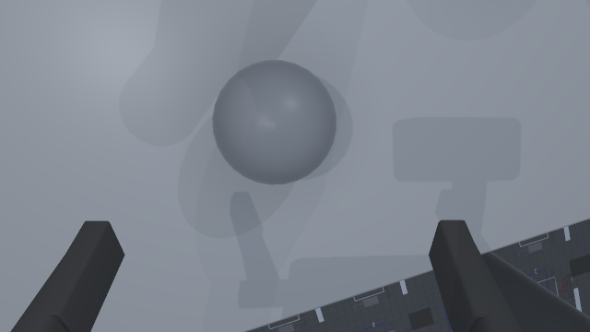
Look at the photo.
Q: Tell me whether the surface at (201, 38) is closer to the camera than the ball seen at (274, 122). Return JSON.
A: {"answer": false}
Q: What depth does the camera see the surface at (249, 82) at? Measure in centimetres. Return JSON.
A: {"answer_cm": 15.7}
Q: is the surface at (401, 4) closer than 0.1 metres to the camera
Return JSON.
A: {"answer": false}
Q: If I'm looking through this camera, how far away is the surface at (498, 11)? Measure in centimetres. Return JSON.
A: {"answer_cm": 20.9}
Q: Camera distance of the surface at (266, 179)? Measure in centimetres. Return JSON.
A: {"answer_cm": 16.7}
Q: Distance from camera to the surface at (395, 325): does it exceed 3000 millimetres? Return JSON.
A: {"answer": false}
